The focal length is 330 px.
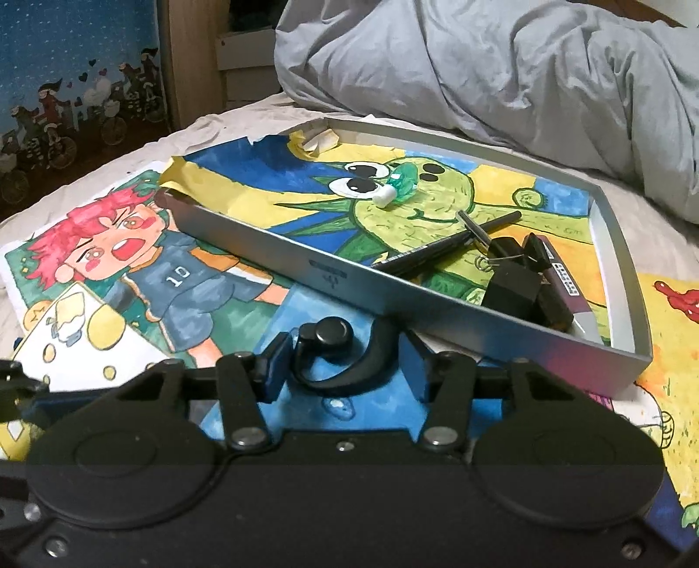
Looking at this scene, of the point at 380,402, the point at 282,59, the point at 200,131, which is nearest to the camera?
the point at 380,402

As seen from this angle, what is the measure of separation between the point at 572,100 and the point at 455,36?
0.228 m

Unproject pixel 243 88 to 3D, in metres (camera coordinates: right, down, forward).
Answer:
(-0.366, -0.645, 1.007)

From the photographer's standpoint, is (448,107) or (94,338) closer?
(94,338)

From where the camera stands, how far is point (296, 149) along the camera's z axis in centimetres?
36.4

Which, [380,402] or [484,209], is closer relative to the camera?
[380,402]

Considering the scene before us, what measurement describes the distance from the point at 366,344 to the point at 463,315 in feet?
0.173

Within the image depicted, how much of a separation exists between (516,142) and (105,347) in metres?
0.555

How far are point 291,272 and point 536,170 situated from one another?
0.283 metres

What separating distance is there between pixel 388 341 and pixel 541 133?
0.426 metres

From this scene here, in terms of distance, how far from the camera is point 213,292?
200 mm

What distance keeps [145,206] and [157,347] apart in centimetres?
19.7

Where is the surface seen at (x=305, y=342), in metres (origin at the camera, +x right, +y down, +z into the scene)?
(-0.019, 0.035, 0.151)

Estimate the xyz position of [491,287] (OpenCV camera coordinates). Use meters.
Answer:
(0.077, 0.011, 0.161)

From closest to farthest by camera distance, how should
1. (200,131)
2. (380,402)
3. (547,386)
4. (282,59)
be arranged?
(547,386) < (380,402) < (200,131) < (282,59)

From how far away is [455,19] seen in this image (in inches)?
17.27

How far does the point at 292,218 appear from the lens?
0.848 feet

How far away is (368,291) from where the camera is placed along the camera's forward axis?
16.9 centimetres

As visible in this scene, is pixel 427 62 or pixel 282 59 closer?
pixel 427 62

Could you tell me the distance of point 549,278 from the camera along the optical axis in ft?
0.594

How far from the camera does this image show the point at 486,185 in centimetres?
31.0

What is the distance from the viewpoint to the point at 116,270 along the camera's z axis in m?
0.213

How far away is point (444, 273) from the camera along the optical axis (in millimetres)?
209
